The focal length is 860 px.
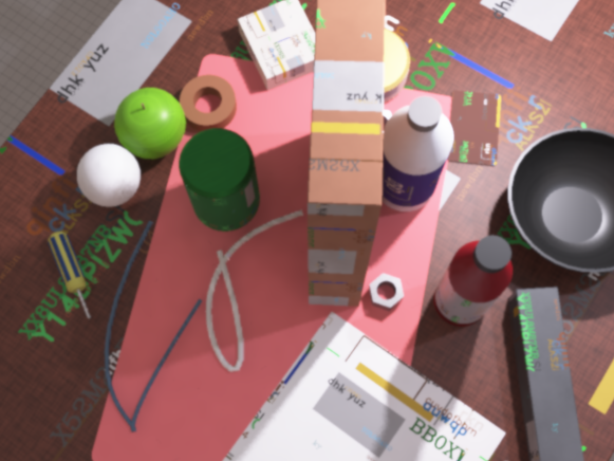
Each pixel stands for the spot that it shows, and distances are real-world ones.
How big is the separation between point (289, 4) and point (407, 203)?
0.271 metres

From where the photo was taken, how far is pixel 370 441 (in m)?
0.856

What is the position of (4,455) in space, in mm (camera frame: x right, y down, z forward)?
(-305, 227, 854)

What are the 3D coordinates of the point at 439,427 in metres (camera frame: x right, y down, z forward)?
(0.131, 0.196, 0.861)

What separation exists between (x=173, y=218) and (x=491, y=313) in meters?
0.352

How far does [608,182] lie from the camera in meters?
0.930

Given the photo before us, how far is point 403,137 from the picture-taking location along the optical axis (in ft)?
2.640

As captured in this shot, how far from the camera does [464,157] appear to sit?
3.124ft

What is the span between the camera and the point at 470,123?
965mm

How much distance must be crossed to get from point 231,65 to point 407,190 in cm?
26.7

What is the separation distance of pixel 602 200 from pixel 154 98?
48.7cm

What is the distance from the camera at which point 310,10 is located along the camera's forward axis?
3.328ft

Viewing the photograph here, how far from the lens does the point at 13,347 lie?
0.889m

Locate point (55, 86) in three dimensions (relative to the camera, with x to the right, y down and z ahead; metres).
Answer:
(-0.291, -0.167, 0.986)

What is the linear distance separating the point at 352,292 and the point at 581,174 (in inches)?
11.46

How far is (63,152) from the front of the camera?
0.959 m

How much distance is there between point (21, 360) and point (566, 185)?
607mm

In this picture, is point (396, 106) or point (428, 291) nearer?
point (428, 291)

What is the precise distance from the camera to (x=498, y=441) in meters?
0.856
